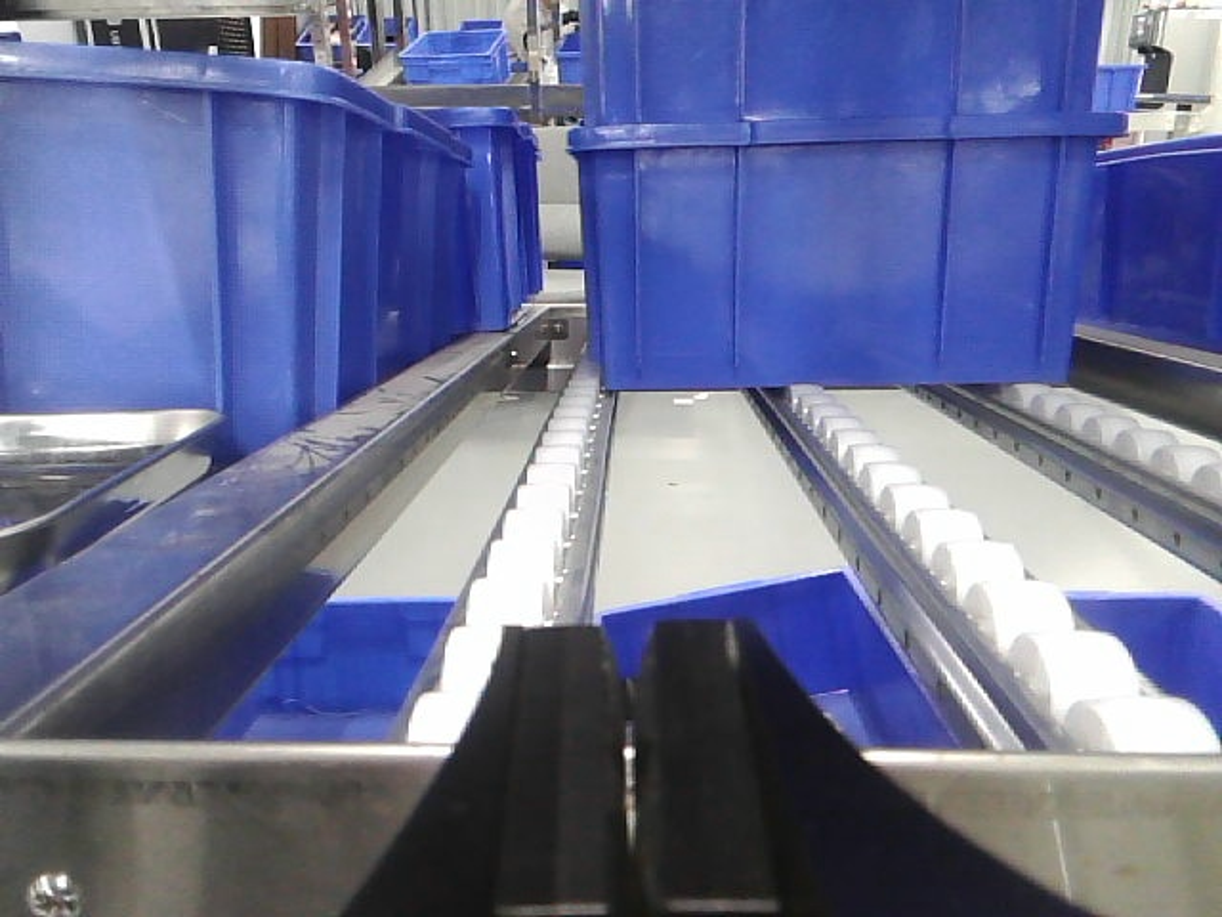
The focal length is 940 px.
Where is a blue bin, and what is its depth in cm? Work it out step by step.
Position in the image: (839, 232)
Opposite edges: (586, 258), (1084, 246)
Apparent size = sqrt((1084 - 586)**2 + (258 - 246)**2) = 498 px
Actual size ~ 33.3 cm
Distance from the camera = focal length * actual size / apparent size = 940 * 33.3 / 498 = 62.9 cm
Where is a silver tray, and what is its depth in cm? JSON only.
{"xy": [94, 447], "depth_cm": 39.4}
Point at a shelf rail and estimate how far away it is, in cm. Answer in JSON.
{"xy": [230, 822], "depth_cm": 15.8}
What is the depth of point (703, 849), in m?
0.074
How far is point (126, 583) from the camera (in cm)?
24.2
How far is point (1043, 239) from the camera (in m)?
0.617
